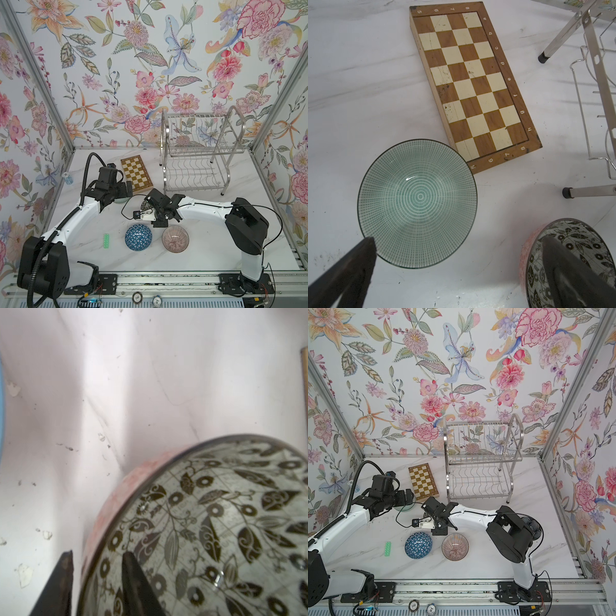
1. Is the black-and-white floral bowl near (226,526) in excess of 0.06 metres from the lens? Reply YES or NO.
YES
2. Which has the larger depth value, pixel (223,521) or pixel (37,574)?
pixel (223,521)
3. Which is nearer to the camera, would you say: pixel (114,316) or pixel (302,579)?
pixel (114,316)
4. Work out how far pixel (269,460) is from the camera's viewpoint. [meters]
0.103 metres
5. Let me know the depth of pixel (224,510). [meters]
0.143 metres
